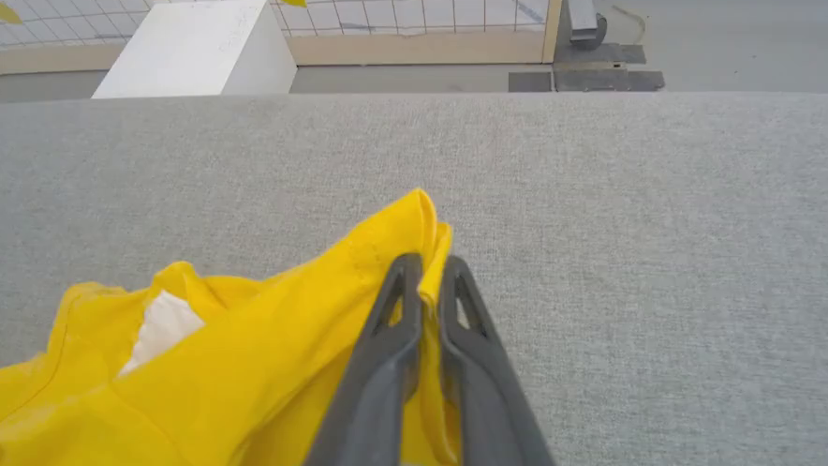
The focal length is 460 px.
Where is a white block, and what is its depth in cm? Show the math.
Location: (206, 49)
Edge pixels: (122, 50), (286, 45)
Size in pixels = sqrt((286 - 122)**2 + (50 - 45)**2) = 164 px
Actual size ~ 26.5 cm
Distance from the camera = focal length * actual size / size in pixels = 460 * 26.5 / 164 = 74.3 cm
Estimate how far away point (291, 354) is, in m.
0.117
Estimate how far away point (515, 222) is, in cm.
22.8
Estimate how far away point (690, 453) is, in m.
0.165
